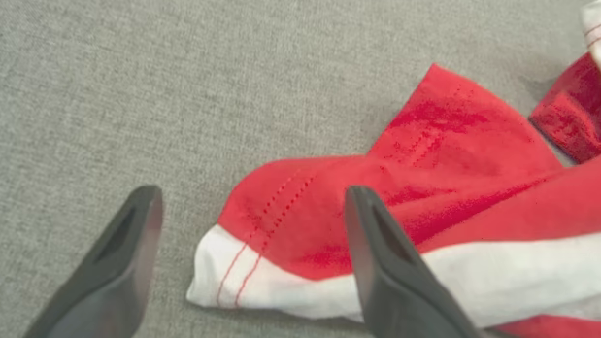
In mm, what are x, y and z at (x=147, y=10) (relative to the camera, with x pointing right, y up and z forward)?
(-62, 65, 188)

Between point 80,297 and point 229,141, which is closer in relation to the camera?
point 80,297

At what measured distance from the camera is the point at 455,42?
258mm

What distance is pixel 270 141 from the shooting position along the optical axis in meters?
0.176

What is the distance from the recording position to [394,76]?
0.731 ft

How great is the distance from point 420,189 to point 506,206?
25mm

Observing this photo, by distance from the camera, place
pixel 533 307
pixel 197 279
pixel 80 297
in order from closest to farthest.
pixel 80 297 → pixel 197 279 → pixel 533 307

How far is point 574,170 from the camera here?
0.529 feet

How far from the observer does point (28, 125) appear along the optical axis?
0.142 m

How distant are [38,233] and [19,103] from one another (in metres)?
0.047

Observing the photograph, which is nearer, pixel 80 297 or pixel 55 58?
pixel 80 297

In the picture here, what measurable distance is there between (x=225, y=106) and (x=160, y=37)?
0.039 meters

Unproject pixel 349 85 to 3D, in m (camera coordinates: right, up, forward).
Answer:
(0.020, 0.036, 0.208)

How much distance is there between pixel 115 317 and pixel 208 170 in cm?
8.7

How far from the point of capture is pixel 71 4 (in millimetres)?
174

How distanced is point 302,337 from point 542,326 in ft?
0.264

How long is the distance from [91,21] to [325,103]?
0.319 feet

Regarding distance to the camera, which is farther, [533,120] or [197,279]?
[533,120]

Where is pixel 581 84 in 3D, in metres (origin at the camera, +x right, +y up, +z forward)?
(0.134, 0.040, 0.243)

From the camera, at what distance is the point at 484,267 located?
141mm

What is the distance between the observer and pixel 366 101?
20.6 centimetres

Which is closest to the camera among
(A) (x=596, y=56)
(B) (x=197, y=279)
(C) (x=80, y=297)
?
(C) (x=80, y=297)

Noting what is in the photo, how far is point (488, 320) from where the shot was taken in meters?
0.148
